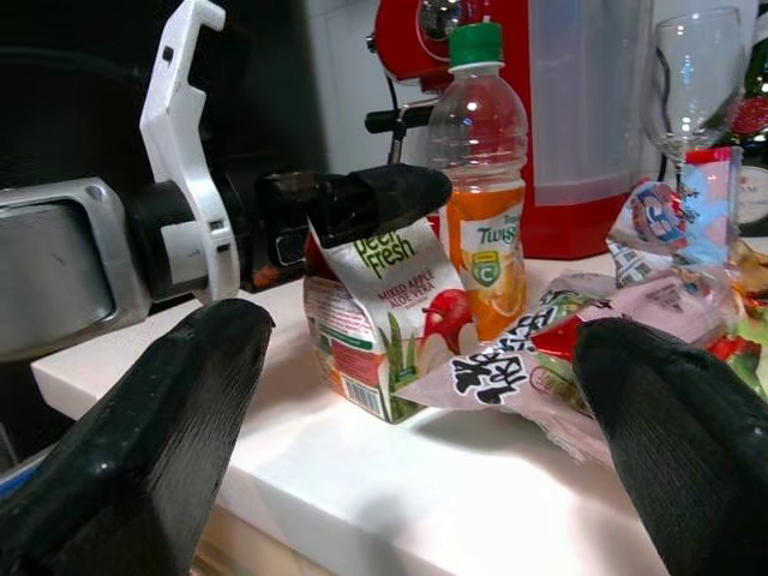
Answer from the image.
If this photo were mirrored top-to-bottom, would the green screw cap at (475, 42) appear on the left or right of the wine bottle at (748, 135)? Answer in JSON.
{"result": "left"}
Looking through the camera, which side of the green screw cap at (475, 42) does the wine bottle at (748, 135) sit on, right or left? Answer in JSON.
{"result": "right"}
